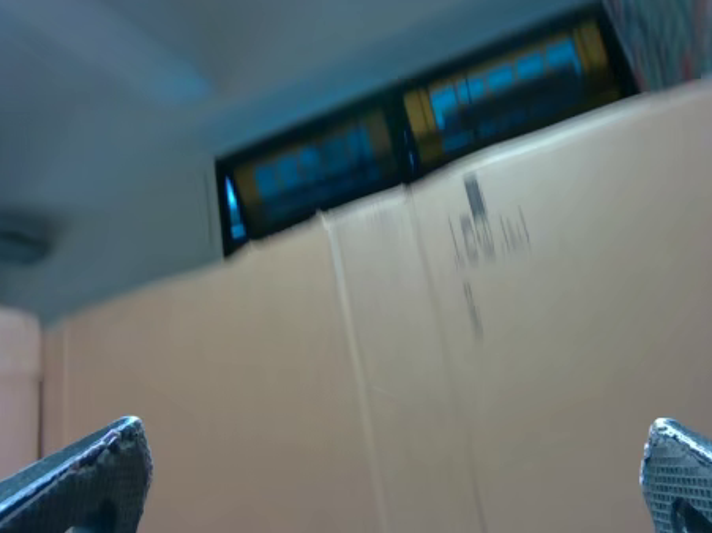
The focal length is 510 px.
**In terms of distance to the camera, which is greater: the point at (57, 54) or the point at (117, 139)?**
The point at (117, 139)

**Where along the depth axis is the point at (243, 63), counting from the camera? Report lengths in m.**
2.75 metres

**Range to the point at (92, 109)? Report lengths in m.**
2.97 metres

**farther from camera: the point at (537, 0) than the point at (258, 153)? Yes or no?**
No

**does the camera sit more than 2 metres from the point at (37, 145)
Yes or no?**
Yes

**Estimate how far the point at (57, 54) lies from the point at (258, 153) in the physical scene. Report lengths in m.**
1.10 metres

